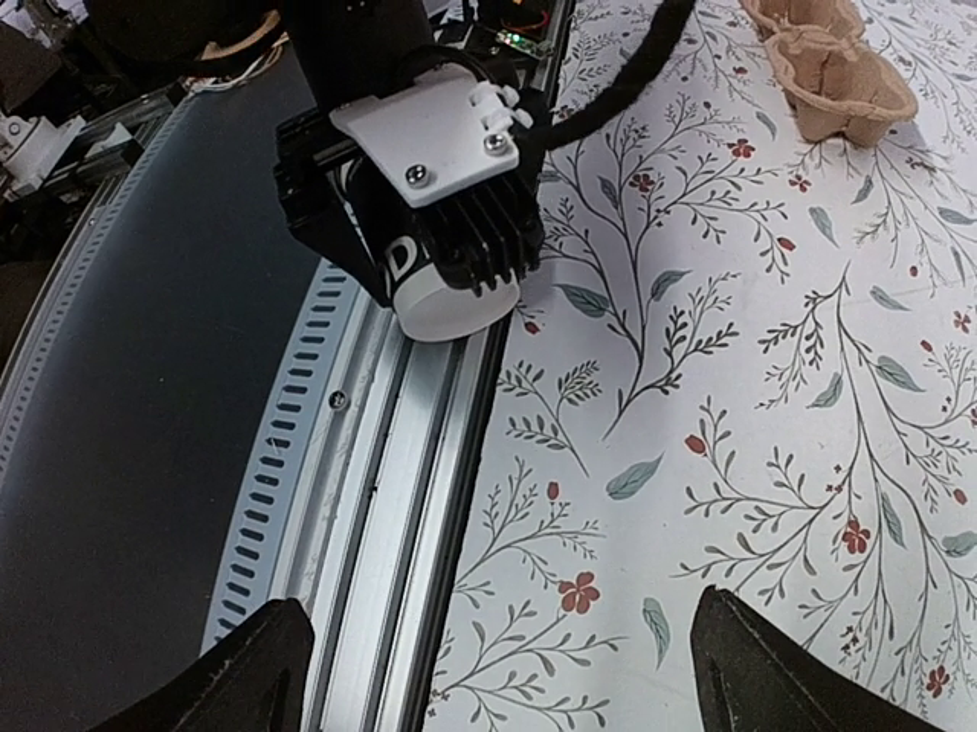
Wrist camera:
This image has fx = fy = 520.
| required lateral move for the brown cup carrier near (829, 60) | right |
| Image vertical correction to aim the jaws at the brown cup carrier near (829, 60) | up |
| the brown cup carrier near (829, 60) approach depth from the fingertips (cm) | 28.0 |
